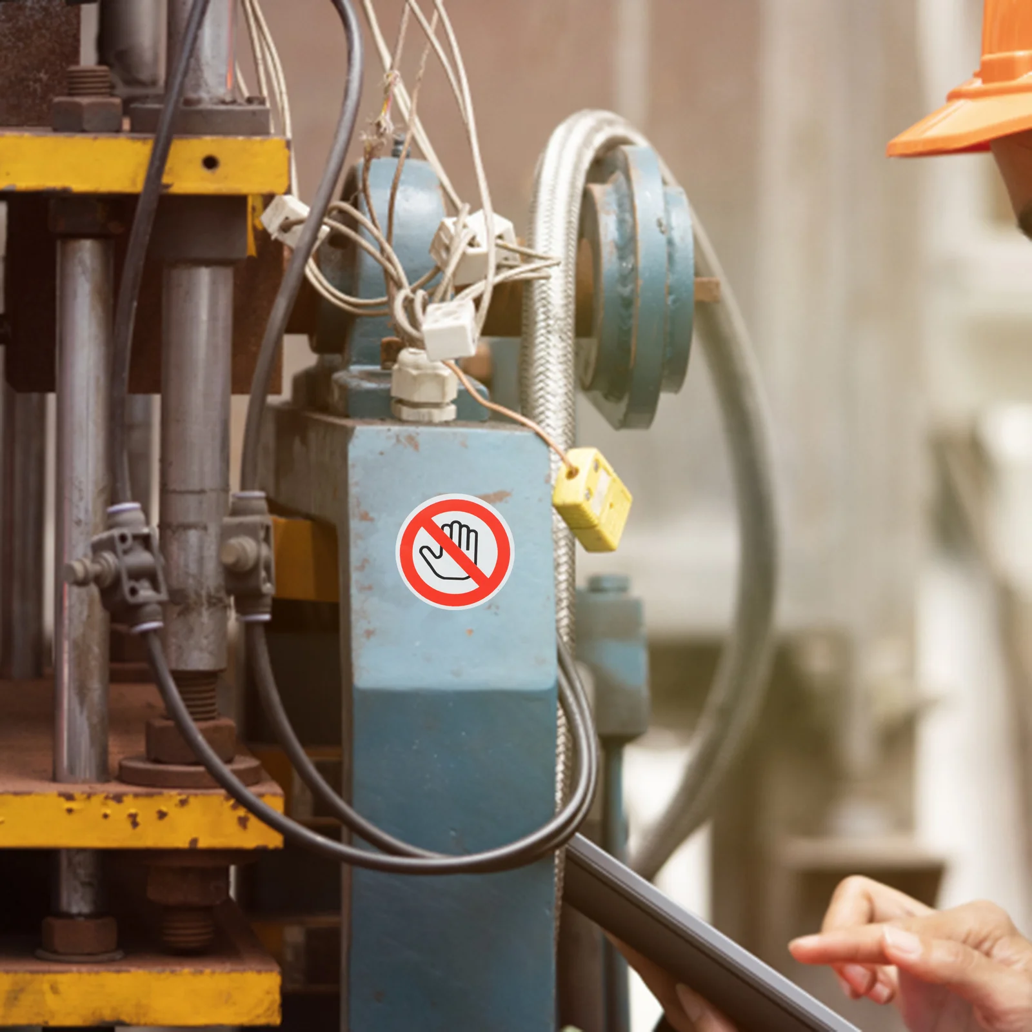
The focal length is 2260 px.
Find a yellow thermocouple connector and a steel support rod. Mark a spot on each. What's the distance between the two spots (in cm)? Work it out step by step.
Yellow thermocouple connector: pixel (593, 500), depth ≈ 79.9 cm
Steel support rod: pixel (80, 534), depth ≈ 77.6 cm
Gap across the image ≈ 17.7 cm
Depth gap = 79.9 − 77.6 = 2.3 cm
Distance = √(gap across the image² + depth gap²) = √(17.7² + 2.3²) = 17.8 cm
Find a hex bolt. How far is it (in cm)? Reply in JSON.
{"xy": [188, 900], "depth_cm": 79.1}
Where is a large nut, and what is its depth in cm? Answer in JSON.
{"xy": [178, 746], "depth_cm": 78.3}
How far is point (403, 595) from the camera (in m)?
0.806
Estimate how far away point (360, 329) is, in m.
0.923
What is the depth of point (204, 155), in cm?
76.3
